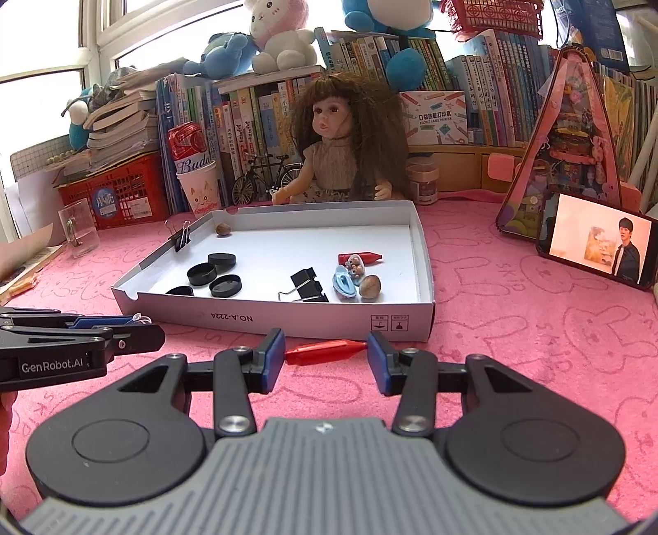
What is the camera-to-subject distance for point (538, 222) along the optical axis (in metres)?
0.31

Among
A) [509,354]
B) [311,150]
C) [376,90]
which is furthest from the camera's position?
[311,150]

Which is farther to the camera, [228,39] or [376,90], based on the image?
[228,39]

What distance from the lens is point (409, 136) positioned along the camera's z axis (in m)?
0.49

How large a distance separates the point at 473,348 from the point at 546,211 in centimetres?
21.2

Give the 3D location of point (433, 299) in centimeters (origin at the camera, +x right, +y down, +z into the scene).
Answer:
(7.4, 2.5, 20.1)

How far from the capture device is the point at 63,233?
596 millimetres

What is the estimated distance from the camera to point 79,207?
46.0 cm

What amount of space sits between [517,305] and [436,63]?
18.78 inches

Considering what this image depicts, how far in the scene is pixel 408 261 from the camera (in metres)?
0.32

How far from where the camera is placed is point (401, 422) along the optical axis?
5.7 centimetres

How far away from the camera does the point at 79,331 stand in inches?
4.91

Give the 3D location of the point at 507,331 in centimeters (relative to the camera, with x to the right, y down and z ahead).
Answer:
(14.4, 5.4, 20.7)

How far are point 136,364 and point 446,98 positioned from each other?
1.875 ft

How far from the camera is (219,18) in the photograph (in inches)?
22.98

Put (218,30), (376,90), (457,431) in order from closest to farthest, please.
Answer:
(457,431)
(376,90)
(218,30)

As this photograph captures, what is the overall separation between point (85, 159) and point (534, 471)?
80.3 cm

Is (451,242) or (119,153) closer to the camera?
(451,242)

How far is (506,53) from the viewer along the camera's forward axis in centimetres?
39.9

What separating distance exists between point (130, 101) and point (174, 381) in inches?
26.00

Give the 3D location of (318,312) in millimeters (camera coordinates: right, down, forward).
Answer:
(-5, 36, 215)

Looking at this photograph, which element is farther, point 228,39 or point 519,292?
point 228,39

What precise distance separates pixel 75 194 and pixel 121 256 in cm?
39.4
